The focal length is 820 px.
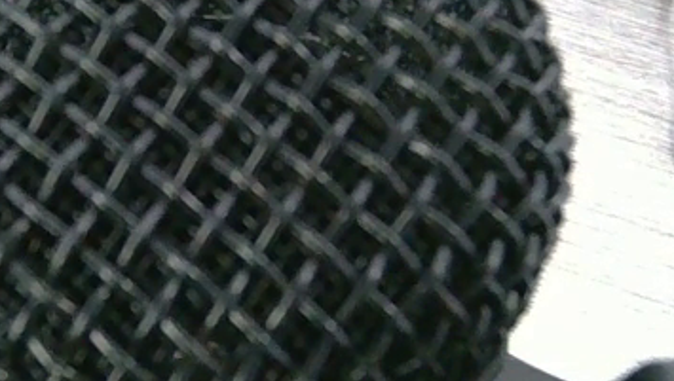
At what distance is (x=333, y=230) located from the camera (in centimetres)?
6.2

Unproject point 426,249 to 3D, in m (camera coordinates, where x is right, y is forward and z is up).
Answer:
(0.007, 0.065, -0.004)

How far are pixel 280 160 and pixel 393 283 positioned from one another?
1.3 cm

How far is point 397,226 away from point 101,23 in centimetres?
2.7

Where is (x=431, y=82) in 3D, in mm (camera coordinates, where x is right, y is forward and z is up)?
(7, 65, 8)

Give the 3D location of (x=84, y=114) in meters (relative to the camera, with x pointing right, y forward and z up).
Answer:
(-0.019, 0.060, 0.006)

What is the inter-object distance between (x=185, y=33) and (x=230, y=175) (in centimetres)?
1.2

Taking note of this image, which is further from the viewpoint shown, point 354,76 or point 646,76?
point 646,76

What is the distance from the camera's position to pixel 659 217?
0.411 m

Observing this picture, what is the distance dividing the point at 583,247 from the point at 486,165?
1.154 ft

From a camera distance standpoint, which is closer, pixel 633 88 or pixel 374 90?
pixel 374 90

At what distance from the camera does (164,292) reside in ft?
0.195

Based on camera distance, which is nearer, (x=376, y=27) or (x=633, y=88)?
(x=376, y=27)

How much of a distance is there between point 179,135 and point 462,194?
0.022 m

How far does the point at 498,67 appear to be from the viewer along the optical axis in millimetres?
67

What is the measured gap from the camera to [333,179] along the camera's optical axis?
0.206 feet

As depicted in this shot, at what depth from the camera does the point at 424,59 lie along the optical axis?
0.066m

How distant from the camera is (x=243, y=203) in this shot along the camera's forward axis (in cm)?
6.2

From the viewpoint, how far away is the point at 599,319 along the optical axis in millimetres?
394

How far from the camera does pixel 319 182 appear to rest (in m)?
0.062

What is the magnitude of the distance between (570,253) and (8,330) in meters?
0.368
